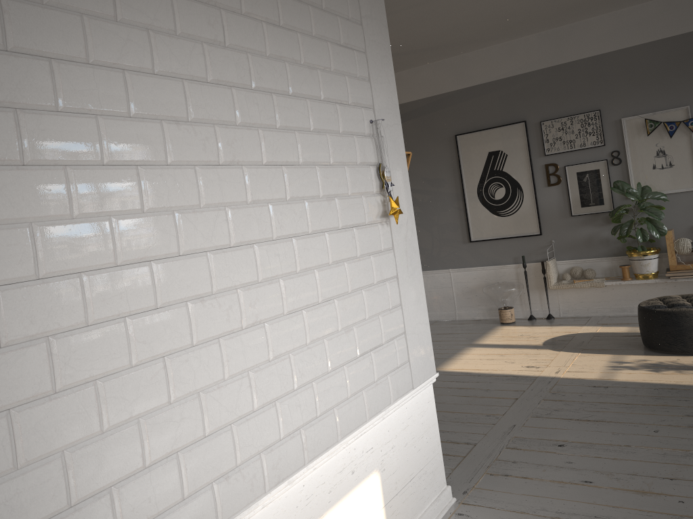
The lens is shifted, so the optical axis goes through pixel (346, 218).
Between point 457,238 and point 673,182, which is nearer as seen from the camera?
point 673,182

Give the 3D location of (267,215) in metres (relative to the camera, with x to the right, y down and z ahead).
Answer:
(-0.25, -0.01, 1.87)

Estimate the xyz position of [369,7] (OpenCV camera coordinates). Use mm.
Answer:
(101, -921, 2602)

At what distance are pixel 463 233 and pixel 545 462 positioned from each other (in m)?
4.03

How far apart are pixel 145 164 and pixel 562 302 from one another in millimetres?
5673

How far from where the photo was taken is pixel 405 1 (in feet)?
15.6

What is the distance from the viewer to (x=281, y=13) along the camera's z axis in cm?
206

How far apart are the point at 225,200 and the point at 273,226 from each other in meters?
0.22

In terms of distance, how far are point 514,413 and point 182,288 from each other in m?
2.82

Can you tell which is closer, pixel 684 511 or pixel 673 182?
pixel 684 511

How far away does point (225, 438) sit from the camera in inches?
63.6

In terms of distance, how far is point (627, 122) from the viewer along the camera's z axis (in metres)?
5.86

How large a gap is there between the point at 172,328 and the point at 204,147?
0.50m

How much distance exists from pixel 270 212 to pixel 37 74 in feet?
2.60

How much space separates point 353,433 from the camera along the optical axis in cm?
212

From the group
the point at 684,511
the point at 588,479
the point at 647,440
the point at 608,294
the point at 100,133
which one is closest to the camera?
the point at 100,133

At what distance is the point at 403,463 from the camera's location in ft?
7.97

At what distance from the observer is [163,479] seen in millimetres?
1437

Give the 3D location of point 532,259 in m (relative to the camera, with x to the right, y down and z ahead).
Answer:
(2.02, 0.44, 6.48)

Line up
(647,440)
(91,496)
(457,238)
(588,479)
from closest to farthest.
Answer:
(91,496) → (588,479) → (647,440) → (457,238)

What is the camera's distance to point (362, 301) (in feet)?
7.45

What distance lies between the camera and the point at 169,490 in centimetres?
145
